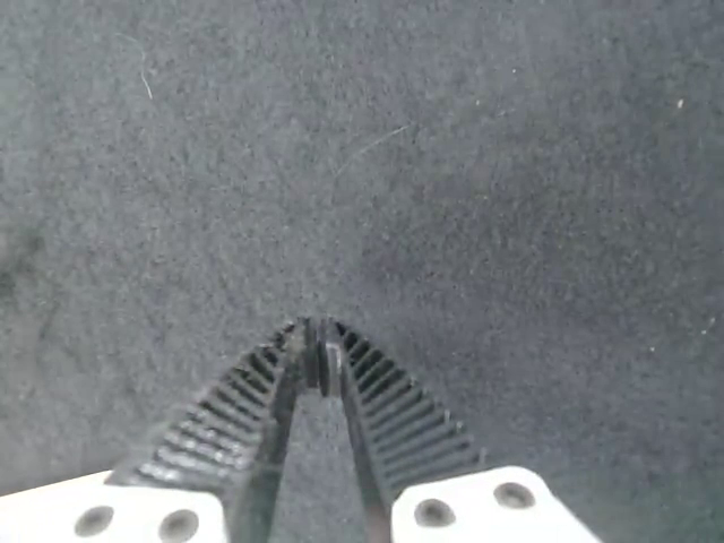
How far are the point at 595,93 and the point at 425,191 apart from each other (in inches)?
1.92

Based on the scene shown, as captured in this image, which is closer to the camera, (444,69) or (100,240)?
(444,69)

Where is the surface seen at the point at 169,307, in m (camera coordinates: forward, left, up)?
(0.157, 0.057, -0.013)

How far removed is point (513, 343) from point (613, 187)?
0.157ft

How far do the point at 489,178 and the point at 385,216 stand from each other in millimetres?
30

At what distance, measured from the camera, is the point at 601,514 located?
0.141 m

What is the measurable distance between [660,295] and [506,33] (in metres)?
0.078

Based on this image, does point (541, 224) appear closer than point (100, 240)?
Yes

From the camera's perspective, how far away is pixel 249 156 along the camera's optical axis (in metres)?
0.148

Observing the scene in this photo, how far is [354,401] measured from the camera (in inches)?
3.92

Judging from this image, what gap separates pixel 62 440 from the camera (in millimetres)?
167

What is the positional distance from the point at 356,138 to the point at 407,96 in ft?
0.057

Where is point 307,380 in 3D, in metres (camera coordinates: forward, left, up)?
(0.122, 0.011, -0.028)

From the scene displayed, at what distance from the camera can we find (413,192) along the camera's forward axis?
141mm

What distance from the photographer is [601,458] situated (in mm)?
139

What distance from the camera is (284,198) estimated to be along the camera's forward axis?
147 mm

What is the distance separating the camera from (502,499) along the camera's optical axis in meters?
0.078

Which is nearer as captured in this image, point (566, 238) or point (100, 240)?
point (566, 238)

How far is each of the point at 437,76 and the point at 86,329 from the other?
0.130 meters

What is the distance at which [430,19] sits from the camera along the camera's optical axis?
0.446 ft

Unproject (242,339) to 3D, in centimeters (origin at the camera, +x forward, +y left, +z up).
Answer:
(15.4, 3.4, -2.3)
